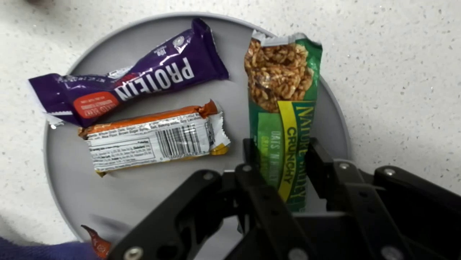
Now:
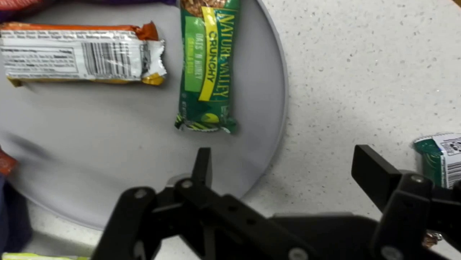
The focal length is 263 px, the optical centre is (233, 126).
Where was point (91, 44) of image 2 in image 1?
[164, 131]
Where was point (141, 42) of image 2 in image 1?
[205, 121]
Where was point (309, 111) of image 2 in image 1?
[372, 148]
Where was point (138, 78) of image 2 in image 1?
[207, 152]
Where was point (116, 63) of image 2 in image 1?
[187, 143]
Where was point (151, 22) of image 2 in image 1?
[210, 100]
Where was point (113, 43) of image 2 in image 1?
[182, 127]
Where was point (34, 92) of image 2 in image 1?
[116, 177]
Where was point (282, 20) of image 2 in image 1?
[328, 70]
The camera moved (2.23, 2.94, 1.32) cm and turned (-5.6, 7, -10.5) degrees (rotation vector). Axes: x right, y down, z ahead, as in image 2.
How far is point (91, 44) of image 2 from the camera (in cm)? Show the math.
In image 1: (164, 131)
Lens distortion: small
Without the rotation = (164, 131) rotated by (5.6, -7, 10.5) degrees = (131, 89)
Shift in y = 89 − 44 = 45 px
Pixels from centre = 89 − 126 = -37 px
Depth = (focal length × move down − pixels from centre × move ahead) / shift = (263 × 2.94 − (-37) × 1.32) / 45 = (773.22 − (-48.84)) / 45 = 822.06 / 45 = 18.3 cm
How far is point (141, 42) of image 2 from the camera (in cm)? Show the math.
In image 1: (205, 121)
Lens distortion: small
Without the rotation = (205, 121) rotated by (5.6, -7, 10.5) degrees = (176, 87)
Shift in y = 87 − 42 = 45 px
Pixels from centre = 87 − 126 = -39 px
Depth = (focal length × move down − pixels from centre × move ahead) / shift = (263 × 2.94 − (-39) × 1.32) / 45 = (773.22 − (-51.48)) / 45 = 824.7 / 45 = 18.3 cm
